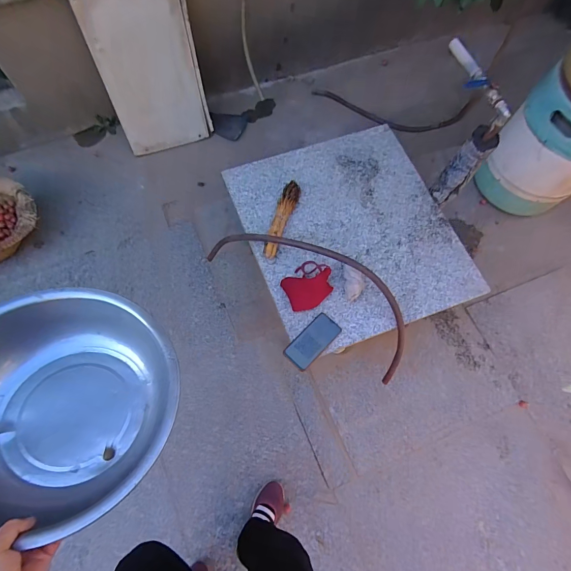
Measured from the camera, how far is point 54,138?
1777 mm

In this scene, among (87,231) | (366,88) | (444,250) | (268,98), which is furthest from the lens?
(366,88)

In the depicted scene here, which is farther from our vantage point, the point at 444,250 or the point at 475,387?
the point at 475,387

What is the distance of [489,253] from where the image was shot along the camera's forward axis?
5.153 ft

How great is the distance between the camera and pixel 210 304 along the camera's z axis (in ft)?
4.471

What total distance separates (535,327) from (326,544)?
120.9 cm

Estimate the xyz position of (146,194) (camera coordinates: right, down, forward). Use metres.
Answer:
(-0.696, -0.437, 1.647)

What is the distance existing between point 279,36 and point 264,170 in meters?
1.027

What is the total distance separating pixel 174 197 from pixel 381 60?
4.930 ft

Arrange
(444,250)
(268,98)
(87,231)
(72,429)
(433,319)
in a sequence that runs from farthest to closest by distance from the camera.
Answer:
(268,98) > (87,231) > (433,319) > (444,250) > (72,429)

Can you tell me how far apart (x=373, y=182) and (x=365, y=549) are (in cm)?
123.8

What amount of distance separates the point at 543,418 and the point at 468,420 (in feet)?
0.971

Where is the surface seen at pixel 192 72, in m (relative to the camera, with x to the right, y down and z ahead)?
(-0.429, -0.946, 1.580)

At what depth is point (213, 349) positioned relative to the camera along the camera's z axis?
126.7 centimetres

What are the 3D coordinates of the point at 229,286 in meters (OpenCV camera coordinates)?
(-0.246, 0.014, 1.404)

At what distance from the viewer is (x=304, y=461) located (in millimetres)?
1113

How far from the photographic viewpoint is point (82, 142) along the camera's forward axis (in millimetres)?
1808

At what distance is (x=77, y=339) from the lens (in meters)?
0.622

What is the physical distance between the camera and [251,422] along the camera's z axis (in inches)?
45.68

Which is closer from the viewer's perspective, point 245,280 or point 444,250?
point 444,250

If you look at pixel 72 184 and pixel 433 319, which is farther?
pixel 72 184

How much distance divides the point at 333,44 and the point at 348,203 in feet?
4.374

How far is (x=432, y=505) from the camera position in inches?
43.50
